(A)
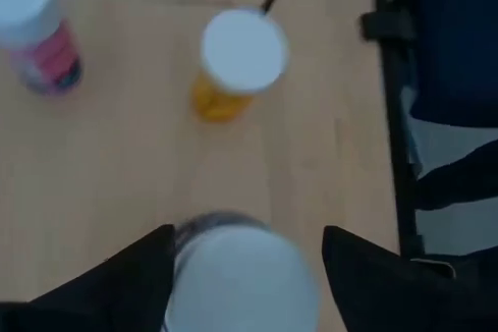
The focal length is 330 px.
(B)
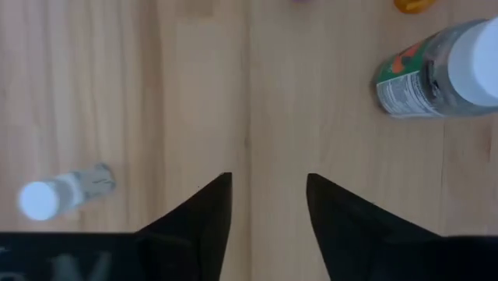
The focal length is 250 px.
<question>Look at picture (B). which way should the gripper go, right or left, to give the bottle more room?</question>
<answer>Left.</answer>
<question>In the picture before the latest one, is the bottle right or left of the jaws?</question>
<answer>Left.</answer>
